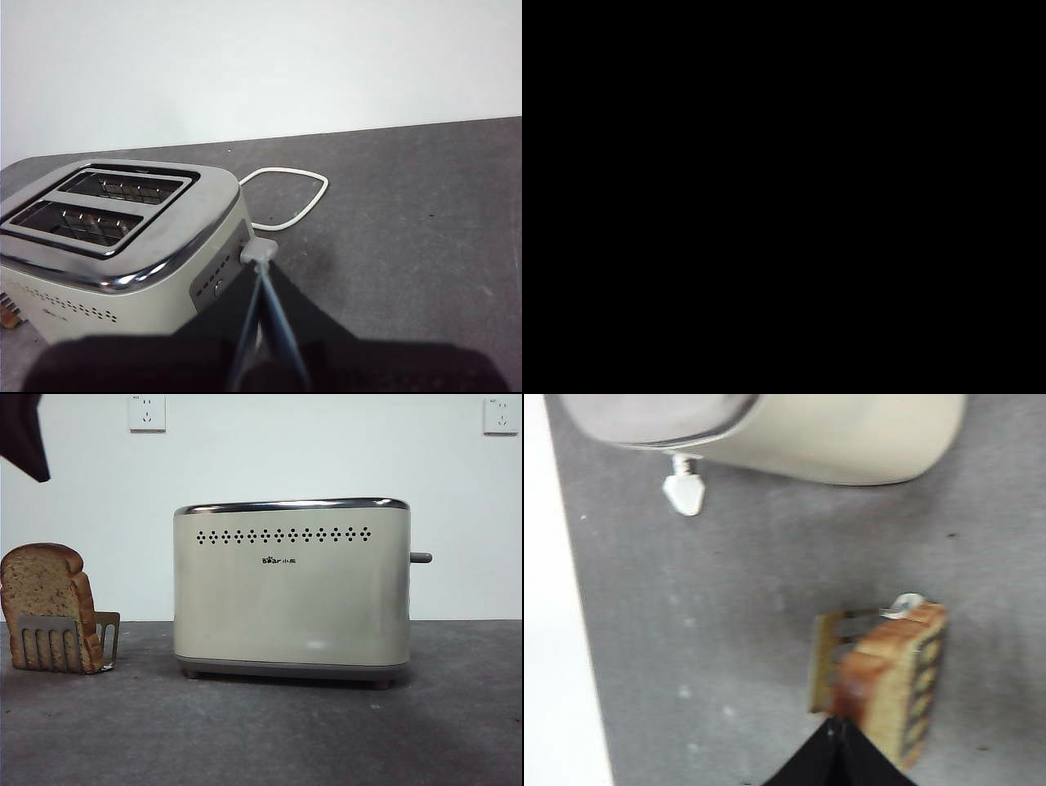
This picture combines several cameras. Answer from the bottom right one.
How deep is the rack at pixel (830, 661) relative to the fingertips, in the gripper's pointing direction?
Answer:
18.6 centimetres
